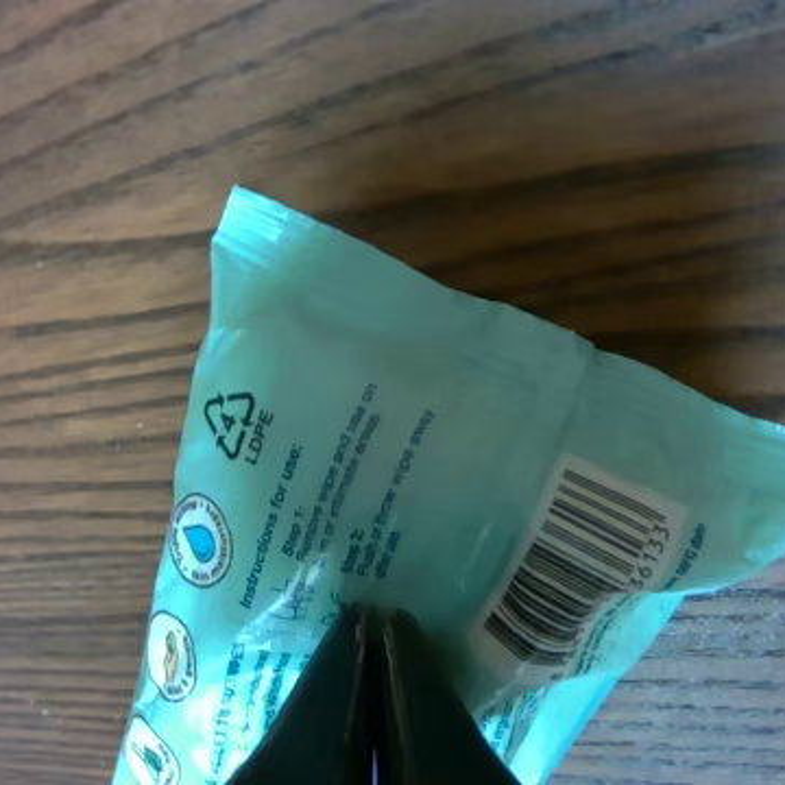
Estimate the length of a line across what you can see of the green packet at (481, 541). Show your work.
Real size: about 7.5 cm
Edge pixels: (174, 485), (719, 586)
Apparent size = sqrt((719 - 174)^2 + (586 - 485)^2) = 554 px
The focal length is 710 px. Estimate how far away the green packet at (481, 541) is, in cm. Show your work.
Distance = focal length * real size / apparent size = 710 * 7.5 / 554 = 9.6 cm
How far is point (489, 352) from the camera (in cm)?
9.2
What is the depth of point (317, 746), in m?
0.06
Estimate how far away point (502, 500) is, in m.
0.09
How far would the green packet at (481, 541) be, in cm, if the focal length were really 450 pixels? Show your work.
Distance = focal length * real size / apparent size = 450 * 7.5 / 554 = 6.1 cm
